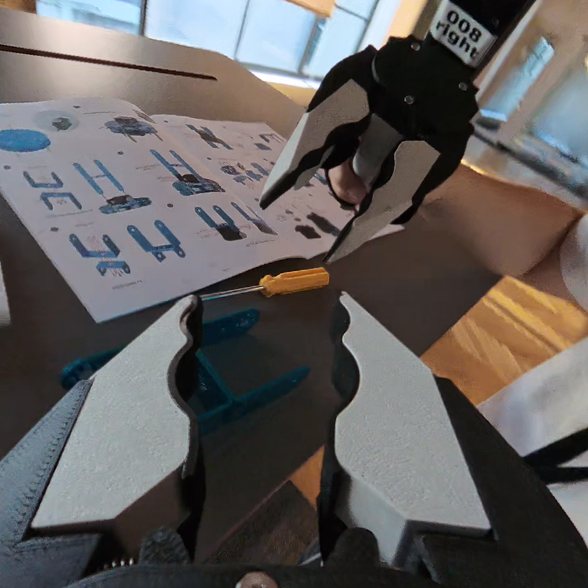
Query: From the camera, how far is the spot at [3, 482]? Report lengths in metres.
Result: It's about 0.062 metres away.
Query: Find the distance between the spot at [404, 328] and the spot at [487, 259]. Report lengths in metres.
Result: It comes to 0.218 metres.
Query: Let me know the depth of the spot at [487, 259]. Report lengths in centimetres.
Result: Around 49.9 centimetres.
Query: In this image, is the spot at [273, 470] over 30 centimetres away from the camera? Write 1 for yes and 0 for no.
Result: 0
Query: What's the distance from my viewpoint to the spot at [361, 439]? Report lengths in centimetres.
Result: Looks like 7.5 centimetres.
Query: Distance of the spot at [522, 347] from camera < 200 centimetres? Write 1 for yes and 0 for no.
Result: 0
